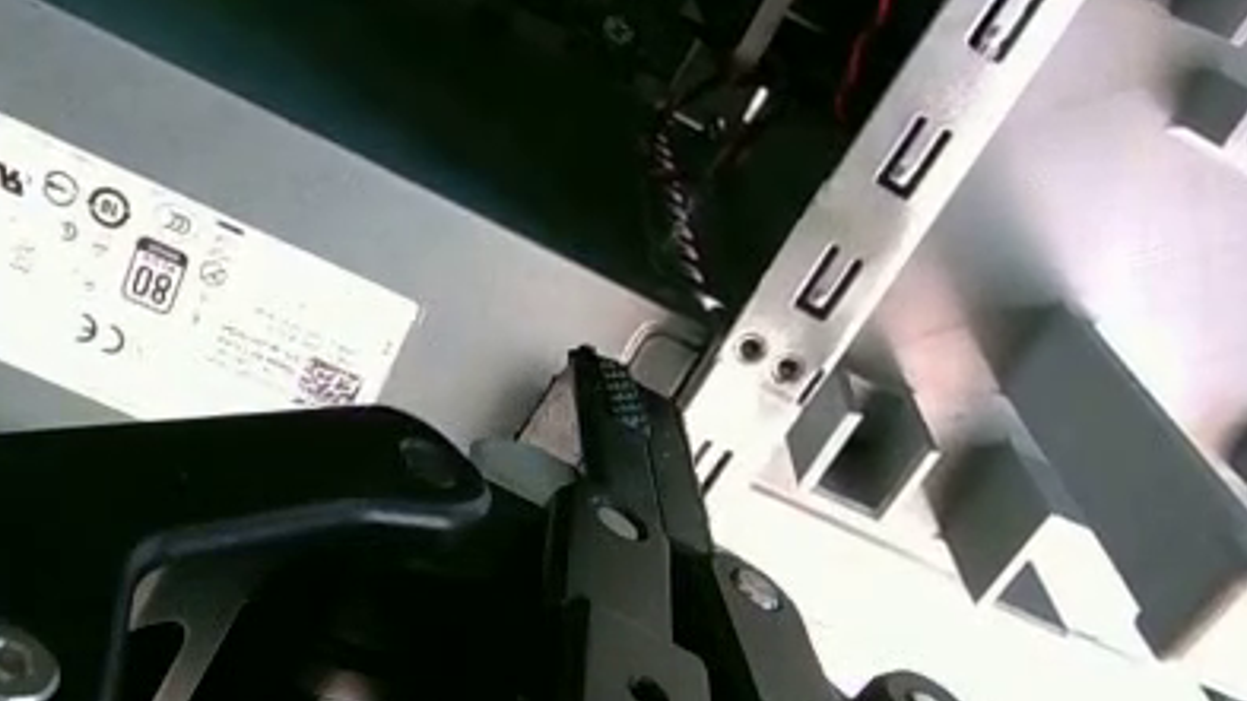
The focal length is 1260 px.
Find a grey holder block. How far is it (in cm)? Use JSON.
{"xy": [1232, 610], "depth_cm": 25.2}
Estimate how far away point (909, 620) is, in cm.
43.6
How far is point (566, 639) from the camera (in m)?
0.100
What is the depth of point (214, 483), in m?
0.104
